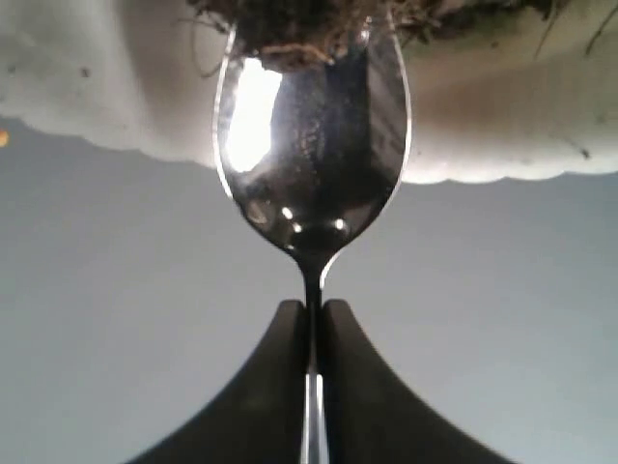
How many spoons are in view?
Just one.

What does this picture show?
A shiny metal spoon is held by dark gripper fingers over a grey surface, with its bowl tucked under some dark, stringy, crumbly material next to a white object.

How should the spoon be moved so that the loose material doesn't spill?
Slowly, keeping it level.

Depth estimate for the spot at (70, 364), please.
~618 mm

